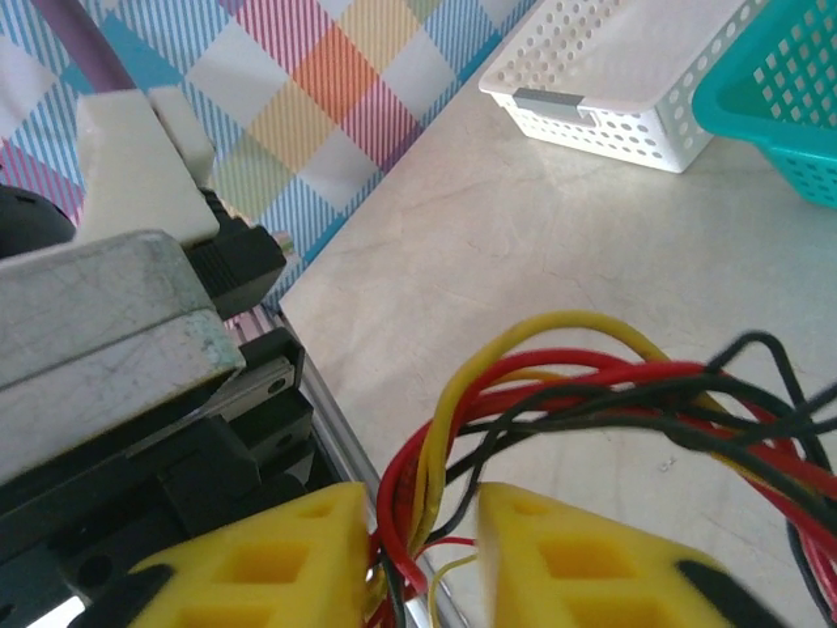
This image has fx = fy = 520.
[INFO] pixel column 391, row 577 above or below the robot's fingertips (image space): Below
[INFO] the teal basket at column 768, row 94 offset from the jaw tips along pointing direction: 26.3 centimetres
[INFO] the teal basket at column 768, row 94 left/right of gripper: Right
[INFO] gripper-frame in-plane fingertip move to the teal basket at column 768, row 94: Right: 20.9 centimetres, up: 5.7 centimetres
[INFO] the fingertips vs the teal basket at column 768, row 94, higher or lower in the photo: Lower
